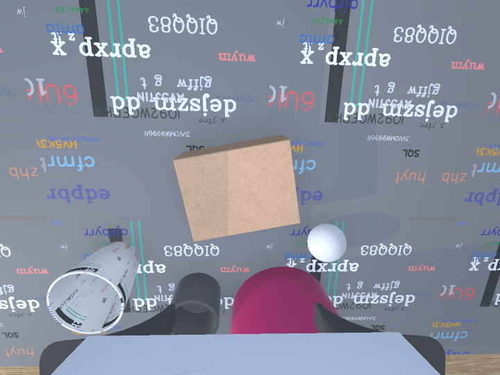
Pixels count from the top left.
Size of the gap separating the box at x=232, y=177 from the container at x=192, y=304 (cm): 6.6
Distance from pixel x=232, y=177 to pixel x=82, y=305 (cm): 20.4
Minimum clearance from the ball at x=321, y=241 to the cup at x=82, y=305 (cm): 19.2
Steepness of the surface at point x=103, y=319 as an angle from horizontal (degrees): 83
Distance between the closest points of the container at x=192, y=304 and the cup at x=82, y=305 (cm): 4.3
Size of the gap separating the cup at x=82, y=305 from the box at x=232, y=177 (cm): 7.5
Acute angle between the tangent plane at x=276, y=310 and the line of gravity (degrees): 2
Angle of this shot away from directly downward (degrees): 16
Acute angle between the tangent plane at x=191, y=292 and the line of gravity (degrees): 1
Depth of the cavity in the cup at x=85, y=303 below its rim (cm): 7.6
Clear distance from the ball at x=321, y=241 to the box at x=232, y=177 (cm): 3.1
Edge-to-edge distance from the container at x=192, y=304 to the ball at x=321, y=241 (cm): 11.9
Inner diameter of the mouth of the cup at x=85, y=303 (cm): 6.4
